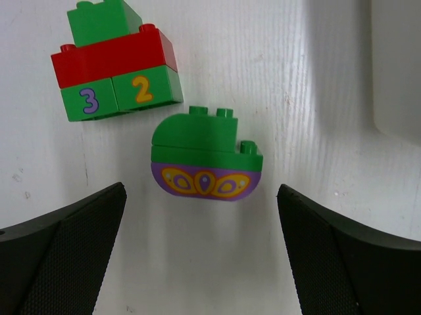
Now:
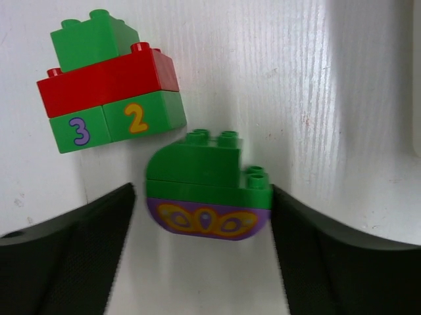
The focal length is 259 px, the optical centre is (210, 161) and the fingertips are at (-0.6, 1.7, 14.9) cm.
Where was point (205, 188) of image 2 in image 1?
[205, 153]
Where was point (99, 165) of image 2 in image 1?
[99, 139]
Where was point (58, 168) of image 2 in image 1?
[59, 143]
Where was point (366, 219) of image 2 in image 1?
[338, 186]
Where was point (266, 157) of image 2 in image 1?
[253, 131]
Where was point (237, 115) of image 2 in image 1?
[228, 95]
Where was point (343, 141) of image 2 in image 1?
[317, 118]
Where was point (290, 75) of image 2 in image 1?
[274, 61]
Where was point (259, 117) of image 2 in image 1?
[247, 96]
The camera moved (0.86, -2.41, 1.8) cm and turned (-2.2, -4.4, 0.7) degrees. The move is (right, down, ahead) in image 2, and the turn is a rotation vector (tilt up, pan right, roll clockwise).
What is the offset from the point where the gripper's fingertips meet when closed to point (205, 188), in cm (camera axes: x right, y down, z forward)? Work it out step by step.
Same point in image 1: (205, 153)
Lens distortion: small
Corrected for the turn = (205, 153) rotated by (2.2, 4.4, -0.7) degrees = (225, 143)
Parallax in y = 143 - 188 = -45 px
Pixels from centre = 143 - 161 = -18 px
Depth = (focal length * move down - pixels from centre * move ahead) / parallax = (259 * (-2.41) - (-18) * 1.8) / (-45) = (-624.19 - (-32.4)) / (-45) = -591.79 / (-45) = 13.2 cm
Right of the camera = (x - centre x) * depth / focal length = (205 - 210) * 13.2 / 259 = -0.3 cm
Down from the camera = (y - centre y) * depth / focal length = (188 - 161) * 13.2 / 259 = 1.4 cm
From the fingertips = (right, down, depth) - fingertips = (-0.3, 1.4, 13.2) - (-0.6, 1.7, 14.9) = (0.3, -0.3, -1.7) cm
If I closed now, would that point be between the fingertips? maybe
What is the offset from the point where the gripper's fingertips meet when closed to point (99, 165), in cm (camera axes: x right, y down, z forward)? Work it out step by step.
Same point in image 1: (99, 139)
Lens distortion: small
Corrected for the turn = (99, 139) rotated by (2.2, 4.4, -0.7) degrees = (121, 131)
Parallax in y = 131 - 165 = -34 px
Pixels from centre = 131 - 161 = -30 px
Depth = (focal length * move down - pixels from centre * move ahead) / parallax = (259 * (-2.41) - (-30) * 1.8) / (-34) = (-624.19 - (-54)) / (-34) = -570.19 / (-34) = 16.8 cm
Right of the camera = (x - centre x) * depth / focal length = (99 - 210) * 16.8 / 259 = -7.2 cm
Down from the camera = (y - centre y) * depth / focal length = (165 - 161) * 16.8 / 259 = 0.3 cm
From the fingertips = (right, down, depth) - fingertips = (-7.2, 0.3, 16.8) - (-0.6, 1.7, 14.9) = (-6.6, -1.4, 1.9) cm
If I closed now, would that point be between the fingertips? no
